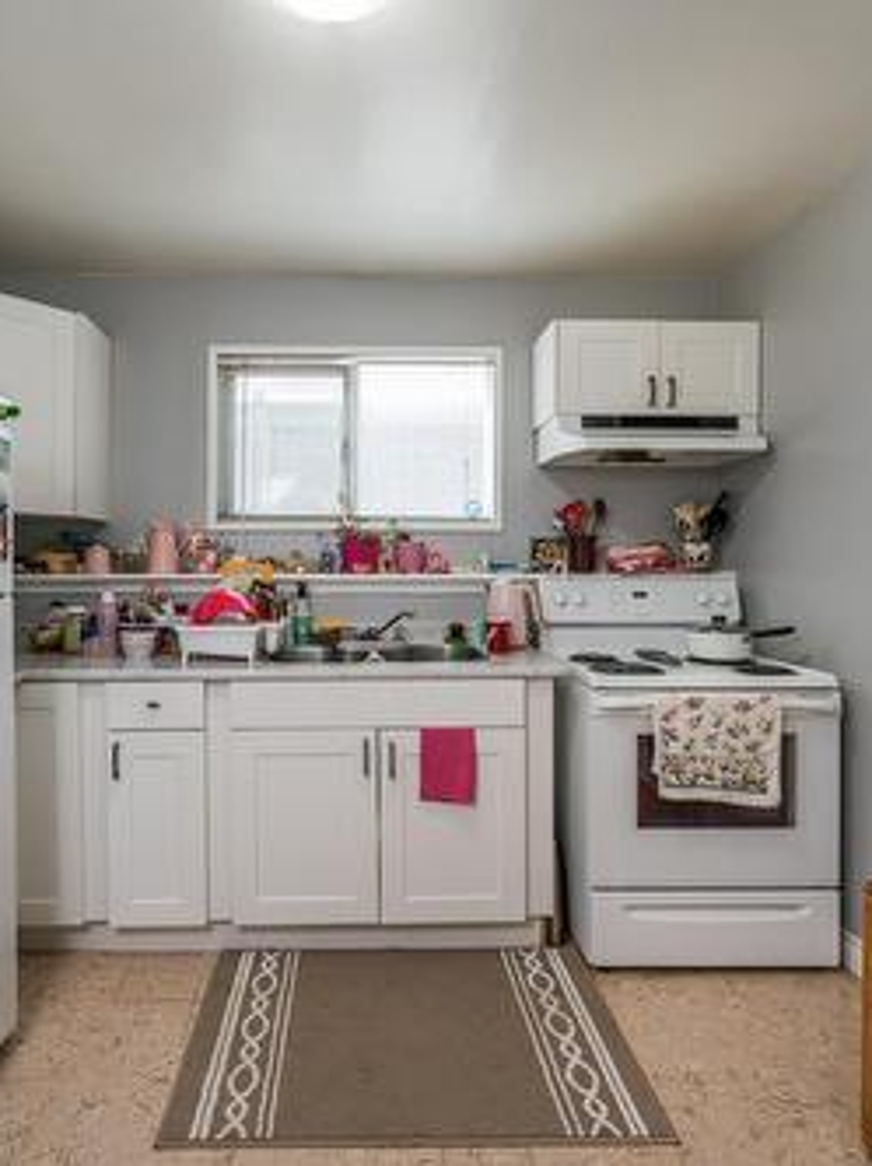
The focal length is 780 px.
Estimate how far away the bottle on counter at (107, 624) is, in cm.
288.7
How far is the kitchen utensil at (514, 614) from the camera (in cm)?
303.1
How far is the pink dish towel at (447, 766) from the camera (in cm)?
247.1
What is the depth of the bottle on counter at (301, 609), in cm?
288.5
